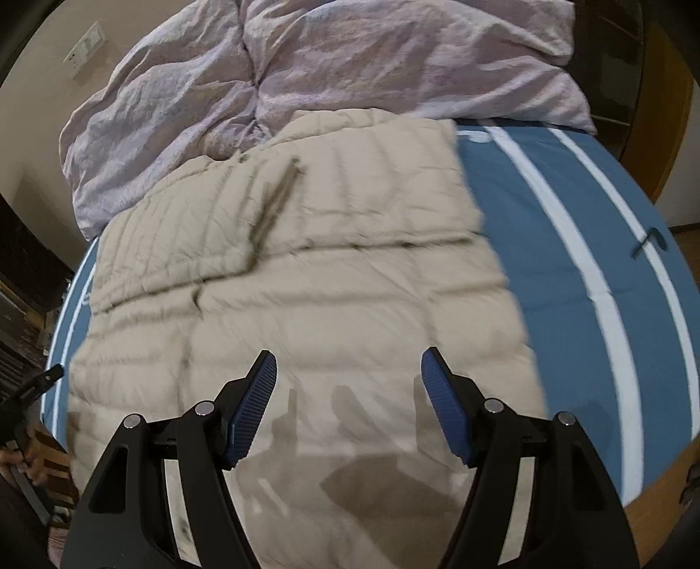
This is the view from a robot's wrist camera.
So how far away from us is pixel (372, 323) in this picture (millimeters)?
about 167 mm
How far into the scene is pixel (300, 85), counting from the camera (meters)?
about 0.310 m
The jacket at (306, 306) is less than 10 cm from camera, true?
no
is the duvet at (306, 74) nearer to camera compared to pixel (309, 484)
no
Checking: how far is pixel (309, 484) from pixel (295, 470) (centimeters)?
about 1.2 cm
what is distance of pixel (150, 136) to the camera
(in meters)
about 0.338 m
